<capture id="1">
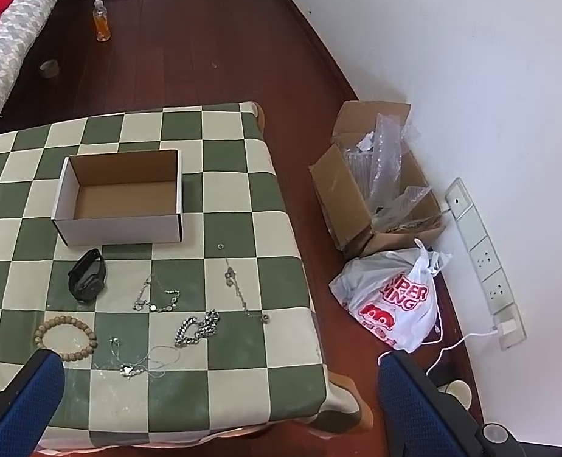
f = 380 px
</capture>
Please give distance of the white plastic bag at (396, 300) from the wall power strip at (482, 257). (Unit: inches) 9.8 inches.
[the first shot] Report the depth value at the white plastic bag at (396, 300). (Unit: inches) 32.0 inches.
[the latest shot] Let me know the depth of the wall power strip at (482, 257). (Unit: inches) 32.3 inches.
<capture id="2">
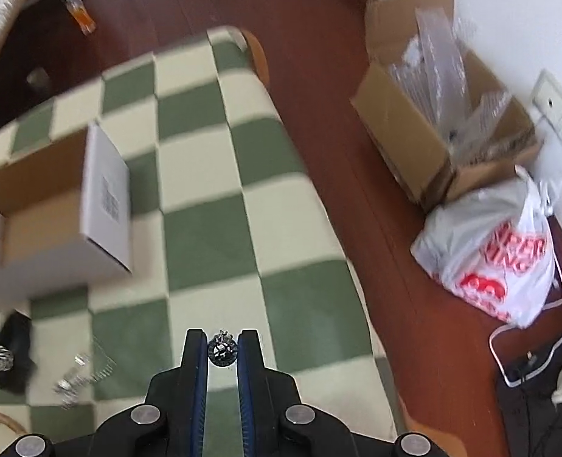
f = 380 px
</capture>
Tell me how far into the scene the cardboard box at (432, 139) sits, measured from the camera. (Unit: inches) 23.7 inches.
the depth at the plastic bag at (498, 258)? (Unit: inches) 20.0 inches.
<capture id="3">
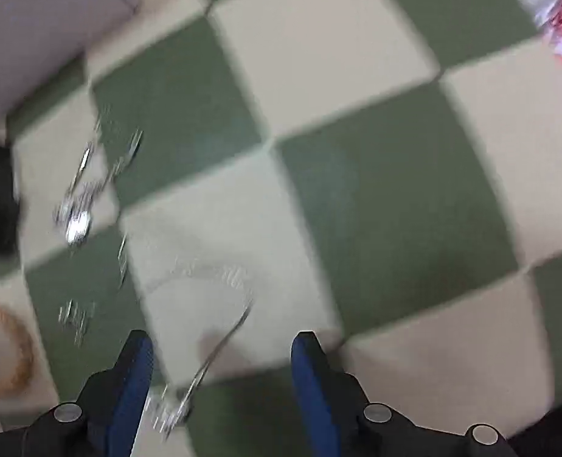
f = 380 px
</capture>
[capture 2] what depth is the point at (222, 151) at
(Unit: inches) 13.1 inches.
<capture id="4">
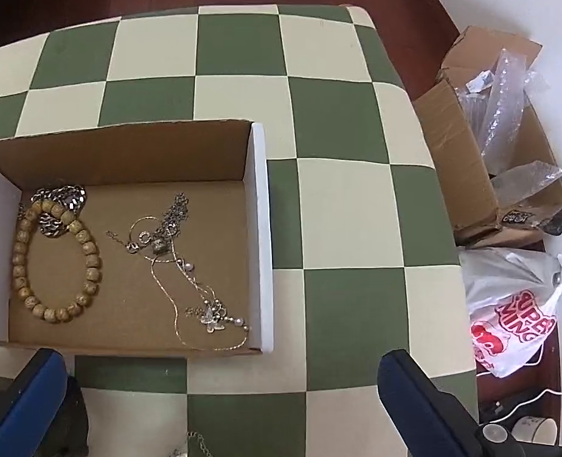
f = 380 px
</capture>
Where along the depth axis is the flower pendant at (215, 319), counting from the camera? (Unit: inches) 8.6 inches.
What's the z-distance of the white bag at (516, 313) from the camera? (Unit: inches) 20.3 inches.
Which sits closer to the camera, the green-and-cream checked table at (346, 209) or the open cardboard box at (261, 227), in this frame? The open cardboard box.
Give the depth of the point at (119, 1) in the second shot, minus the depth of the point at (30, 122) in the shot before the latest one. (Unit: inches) 48.6 inches.
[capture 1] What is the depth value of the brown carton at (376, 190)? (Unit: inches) 41.8 inches.
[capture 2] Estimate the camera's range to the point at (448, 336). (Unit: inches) 24.7 inches.
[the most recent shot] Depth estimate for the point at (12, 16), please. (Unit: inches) 30.9 inches.
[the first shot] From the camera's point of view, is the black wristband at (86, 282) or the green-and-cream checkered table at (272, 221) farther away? The green-and-cream checkered table.
